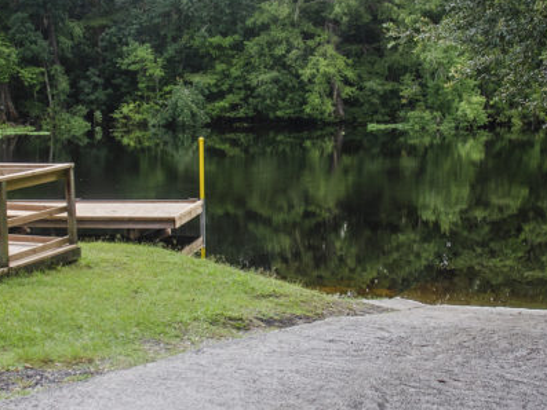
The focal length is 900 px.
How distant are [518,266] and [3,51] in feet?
136

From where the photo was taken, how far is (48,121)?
54720mm

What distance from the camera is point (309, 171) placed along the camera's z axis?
112ft

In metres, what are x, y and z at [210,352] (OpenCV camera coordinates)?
(-0.52, 1.21, 7.36)

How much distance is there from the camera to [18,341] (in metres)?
7.44

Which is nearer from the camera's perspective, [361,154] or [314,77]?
[361,154]

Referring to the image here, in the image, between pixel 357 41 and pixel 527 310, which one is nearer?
pixel 527 310

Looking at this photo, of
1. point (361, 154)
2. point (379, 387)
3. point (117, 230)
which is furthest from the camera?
point (361, 154)

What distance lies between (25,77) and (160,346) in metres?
49.2

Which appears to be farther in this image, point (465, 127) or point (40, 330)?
point (465, 127)

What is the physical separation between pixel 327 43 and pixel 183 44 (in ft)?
31.3

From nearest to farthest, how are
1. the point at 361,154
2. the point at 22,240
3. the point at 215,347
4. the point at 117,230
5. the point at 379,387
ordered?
1. the point at 379,387
2. the point at 215,347
3. the point at 22,240
4. the point at 117,230
5. the point at 361,154

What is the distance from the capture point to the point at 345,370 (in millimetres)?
6798

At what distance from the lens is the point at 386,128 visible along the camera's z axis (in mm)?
53447

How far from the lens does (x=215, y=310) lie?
970cm

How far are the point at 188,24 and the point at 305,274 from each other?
41112mm

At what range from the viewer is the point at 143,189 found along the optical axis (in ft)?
93.4

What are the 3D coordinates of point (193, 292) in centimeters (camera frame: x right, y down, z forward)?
(-95, 104, 1073)

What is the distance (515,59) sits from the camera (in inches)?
461

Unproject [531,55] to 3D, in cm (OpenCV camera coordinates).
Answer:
(323, -188, 1146)

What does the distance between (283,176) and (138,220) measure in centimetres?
1600

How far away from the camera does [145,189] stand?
28436mm

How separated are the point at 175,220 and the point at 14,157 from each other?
87.3 feet
